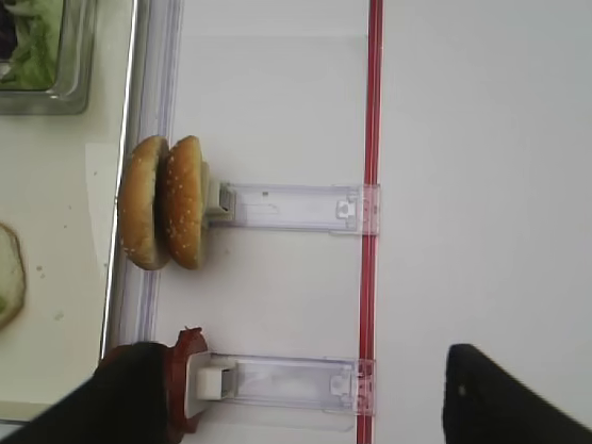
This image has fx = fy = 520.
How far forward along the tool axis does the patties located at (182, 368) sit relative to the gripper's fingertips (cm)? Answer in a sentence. The forward offset of the patties located at (182, 368) from the gripper's fingertips along the approach axis is 17.1 centimetres.
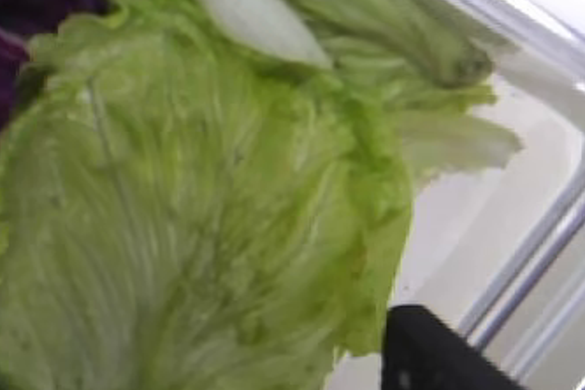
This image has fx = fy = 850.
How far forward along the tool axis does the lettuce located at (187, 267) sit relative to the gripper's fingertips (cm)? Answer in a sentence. The forward offset of the lettuce located at (187, 267) from the gripper's fingertips along the approach axis is 3.5 centimetres.
